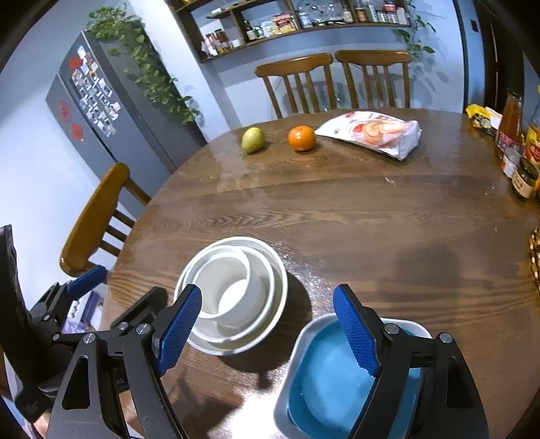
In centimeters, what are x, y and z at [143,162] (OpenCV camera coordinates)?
(-80.2, -44.5, 112.0)

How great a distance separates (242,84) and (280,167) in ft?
3.873

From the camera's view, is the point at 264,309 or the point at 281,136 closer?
the point at 264,309

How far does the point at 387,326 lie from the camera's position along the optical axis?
74 mm

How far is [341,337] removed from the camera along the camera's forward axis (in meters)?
0.181

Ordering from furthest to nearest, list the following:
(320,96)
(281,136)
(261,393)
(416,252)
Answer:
1. (320,96)
2. (281,136)
3. (416,252)
4. (261,393)

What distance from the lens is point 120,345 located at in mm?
69

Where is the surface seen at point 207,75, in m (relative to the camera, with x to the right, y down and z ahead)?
(-0.397, -1.010, 1.031)

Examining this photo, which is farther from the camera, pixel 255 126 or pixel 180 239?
pixel 255 126

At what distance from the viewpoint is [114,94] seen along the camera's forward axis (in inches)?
27.99

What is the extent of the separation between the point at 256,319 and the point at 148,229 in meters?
0.399

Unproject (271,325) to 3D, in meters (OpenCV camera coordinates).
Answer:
(0.003, 0.086, 0.177)

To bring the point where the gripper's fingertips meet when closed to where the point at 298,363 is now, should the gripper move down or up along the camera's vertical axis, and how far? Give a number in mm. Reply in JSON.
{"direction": "down", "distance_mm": 94}

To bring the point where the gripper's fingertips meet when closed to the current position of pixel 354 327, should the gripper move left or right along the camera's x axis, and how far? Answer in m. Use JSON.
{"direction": "right", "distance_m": 0.040}

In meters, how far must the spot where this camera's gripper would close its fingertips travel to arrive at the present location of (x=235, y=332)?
0.094

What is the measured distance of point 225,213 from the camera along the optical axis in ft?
1.263

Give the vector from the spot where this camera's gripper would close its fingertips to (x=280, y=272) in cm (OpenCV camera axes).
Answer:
(1.2, 0.7, 8.5)

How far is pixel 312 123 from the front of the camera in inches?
20.03

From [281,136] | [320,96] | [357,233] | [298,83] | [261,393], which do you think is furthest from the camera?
[320,96]

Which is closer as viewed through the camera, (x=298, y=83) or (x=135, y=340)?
(x=135, y=340)

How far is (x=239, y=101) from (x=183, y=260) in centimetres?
137.1

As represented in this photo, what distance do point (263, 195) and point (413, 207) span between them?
262 mm

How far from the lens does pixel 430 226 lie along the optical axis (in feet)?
0.762

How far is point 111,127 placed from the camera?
0.895 metres

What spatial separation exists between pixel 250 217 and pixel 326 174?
0.523 feet

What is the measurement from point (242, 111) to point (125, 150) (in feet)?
2.896

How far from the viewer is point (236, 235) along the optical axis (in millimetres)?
341
